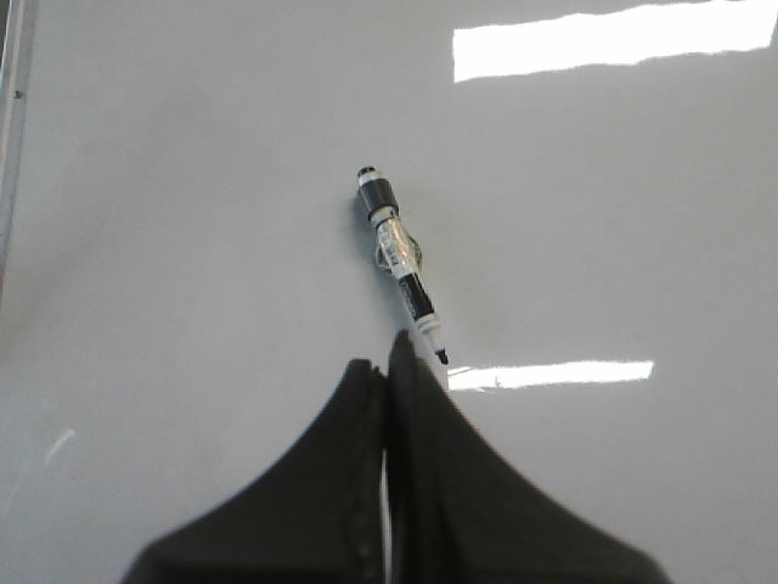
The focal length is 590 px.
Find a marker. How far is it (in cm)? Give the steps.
Pixel: (398, 254)
Edge pixels: (359, 171), (448, 363)
Apparent size = √((448 − 359)² + (363 − 171)²) = 212 px
Physical size ≈ 13.7 cm
Depth = focal length × physical size / apparent size = 590 × 13.7 / 212 = 38.1 cm
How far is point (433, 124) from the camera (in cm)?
42.4
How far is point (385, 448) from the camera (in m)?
0.113
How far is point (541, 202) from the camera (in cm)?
40.5
